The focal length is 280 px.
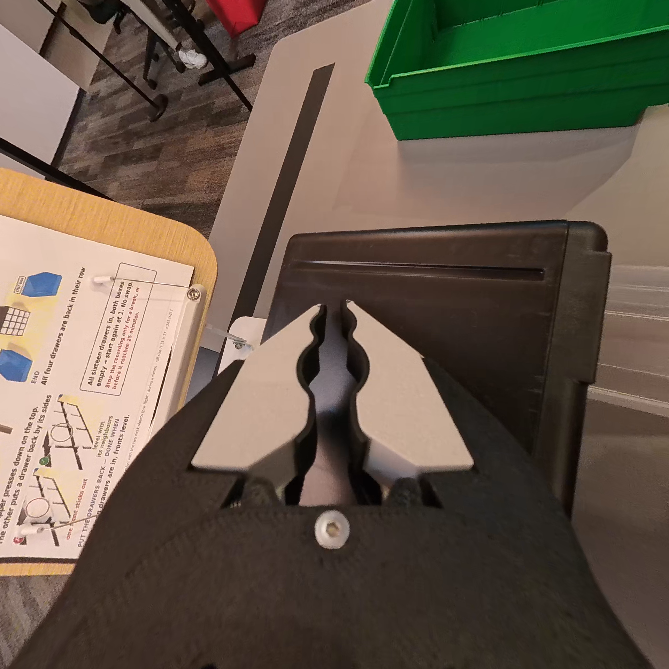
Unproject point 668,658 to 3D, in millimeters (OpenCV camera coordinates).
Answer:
(252, 244, 212)

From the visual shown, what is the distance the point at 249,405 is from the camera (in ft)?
0.255

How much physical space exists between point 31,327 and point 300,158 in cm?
45.7

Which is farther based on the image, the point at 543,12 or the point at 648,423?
the point at 543,12

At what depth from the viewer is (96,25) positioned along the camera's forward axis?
3.398 m

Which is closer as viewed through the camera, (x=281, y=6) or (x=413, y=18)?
(x=413, y=18)

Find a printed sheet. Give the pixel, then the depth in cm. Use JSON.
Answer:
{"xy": [90, 362], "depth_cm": 26.2}

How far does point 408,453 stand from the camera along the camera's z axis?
65 mm

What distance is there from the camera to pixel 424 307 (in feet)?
0.437

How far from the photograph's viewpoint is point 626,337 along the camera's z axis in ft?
0.857

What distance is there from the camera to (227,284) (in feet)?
1.723

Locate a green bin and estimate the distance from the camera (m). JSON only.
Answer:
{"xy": [507, 72], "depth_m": 0.277}

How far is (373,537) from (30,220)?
1.251ft

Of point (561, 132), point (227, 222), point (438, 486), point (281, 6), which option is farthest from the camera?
point (281, 6)

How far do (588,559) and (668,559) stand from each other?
0.052 metres

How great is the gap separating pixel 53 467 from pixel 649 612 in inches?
19.92

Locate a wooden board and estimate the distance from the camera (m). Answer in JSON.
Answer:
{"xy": [197, 253], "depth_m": 0.303}

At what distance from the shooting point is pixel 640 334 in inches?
10.12

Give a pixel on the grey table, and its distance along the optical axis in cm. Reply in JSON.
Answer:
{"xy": [362, 174], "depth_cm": 43.9}

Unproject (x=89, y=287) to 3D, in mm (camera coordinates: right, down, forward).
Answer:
(-234, -44, 267)

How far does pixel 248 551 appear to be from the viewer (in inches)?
1.83
